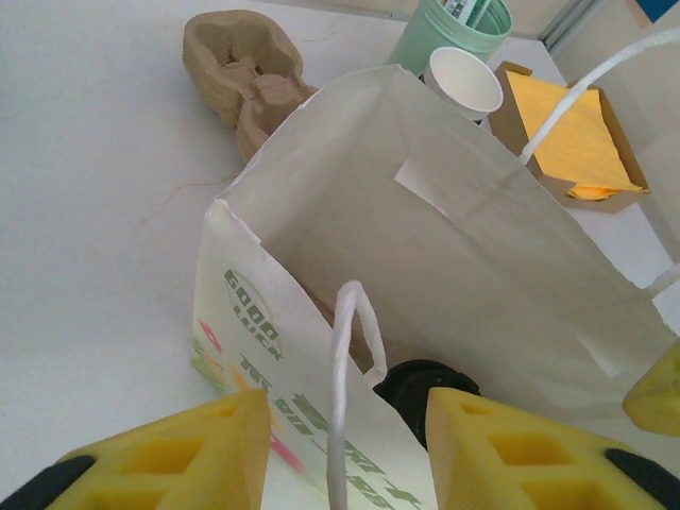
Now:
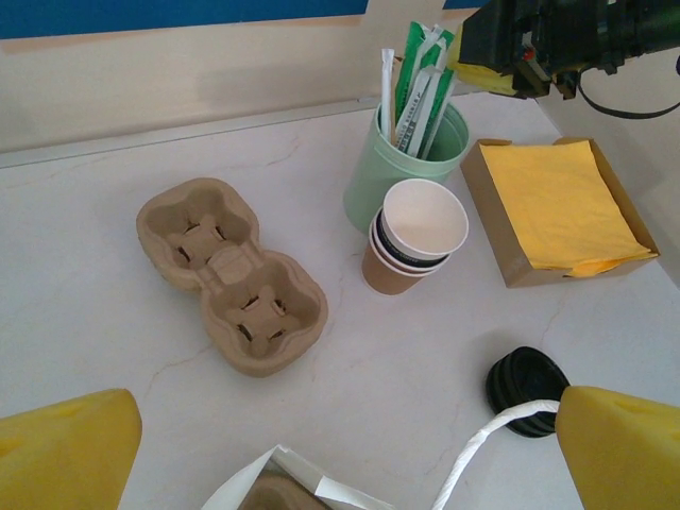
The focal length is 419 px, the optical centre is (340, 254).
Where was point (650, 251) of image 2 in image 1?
[642, 188]
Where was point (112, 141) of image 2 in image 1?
out of view
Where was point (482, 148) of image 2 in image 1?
[507, 71]
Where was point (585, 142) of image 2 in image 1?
[595, 91]
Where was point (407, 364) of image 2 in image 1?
hidden
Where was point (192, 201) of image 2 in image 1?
[239, 31]
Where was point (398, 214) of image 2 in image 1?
[442, 71]
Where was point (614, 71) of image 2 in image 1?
moved
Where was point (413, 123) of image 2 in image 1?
[460, 6]
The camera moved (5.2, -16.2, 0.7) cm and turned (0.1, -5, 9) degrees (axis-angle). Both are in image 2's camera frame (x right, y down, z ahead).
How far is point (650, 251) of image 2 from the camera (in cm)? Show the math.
Same point in image 1: (642, 188)
Lens distortion: small
Corrected for the turn = (642, 188) rotated by (-0.1, 5, -9) degrees = (686, 132)
Disparity in y = 132 - 251 = -119 px
Pixels from centre = 132 - 254 = -122 px
Depth = (focal length * move down - pixels from centre * move ahead) / disparity = (419 * (-16.2) - (-122) * 0.7) / (-119) = (-6787.8 - (-85.4)) / (-119) = -6702.4 / (-119) = 56.3 cm
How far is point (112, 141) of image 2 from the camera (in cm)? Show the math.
Same point in image 1: out of view, so can't triangulate
Estimated depth: about 54.3 cm
